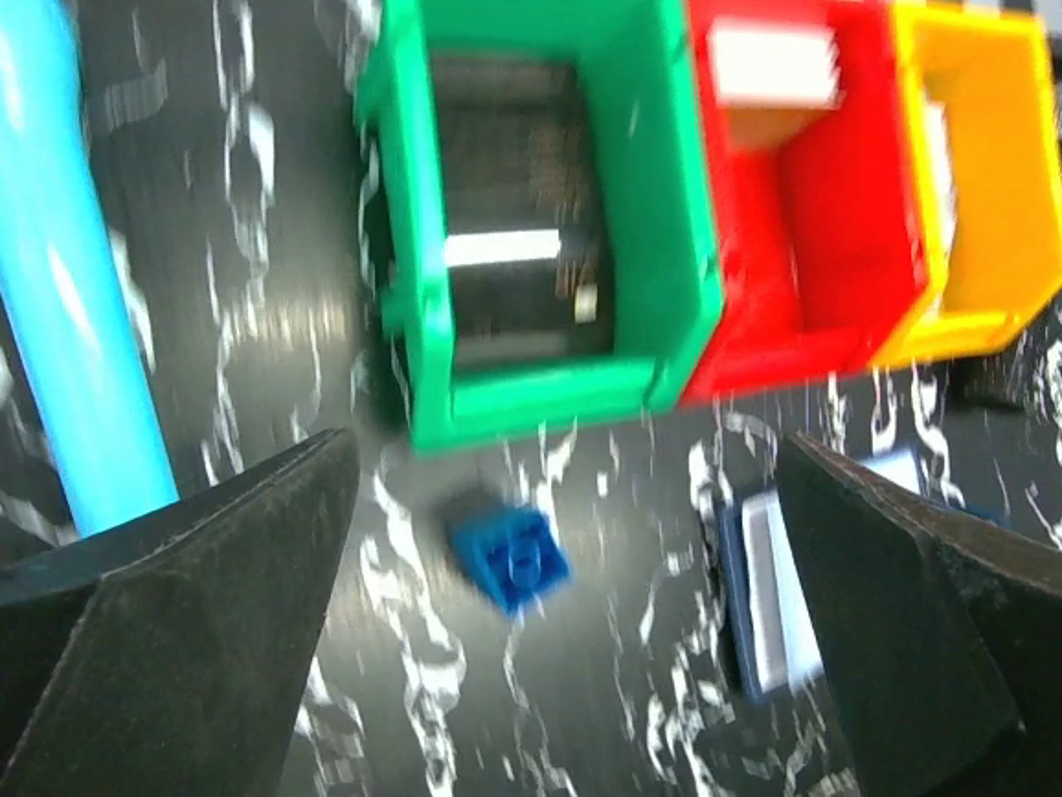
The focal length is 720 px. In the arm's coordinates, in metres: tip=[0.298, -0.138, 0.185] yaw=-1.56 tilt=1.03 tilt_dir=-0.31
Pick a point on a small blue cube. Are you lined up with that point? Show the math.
Small blue cube: pixel (508, 553)
Going straight down, the gripper lands at: (376, 433)
Offset right in the picture ≈ 0.044 m
Offset up in the picture ≈ -0.046 m
Picture right, in the arm's axes = (cos(yaw), sin(yaw)) = (cos(-1.56), sin(-1.56)) = (0.011, -1.000)
Picture up, in the arm's axes = (-sin(yaw), cos(yaw)) = (1.000, 0.011)
Move = offset right × picture right + offset up × picture up = 0.044 × (0.011, -1.000) + (-0.046) × (1.000, 0.011) = (-0.046, -0.045) m
New position = tip + move = (0.298, -0.138) + (-0.046, -0.045) = (0.252, -0.183) m
Length of the move = √((-0.046)² + (-0.045)²) = 0.064 m
Lined up (within 0.02 m)? 0.064 ≥ 0.02, so no
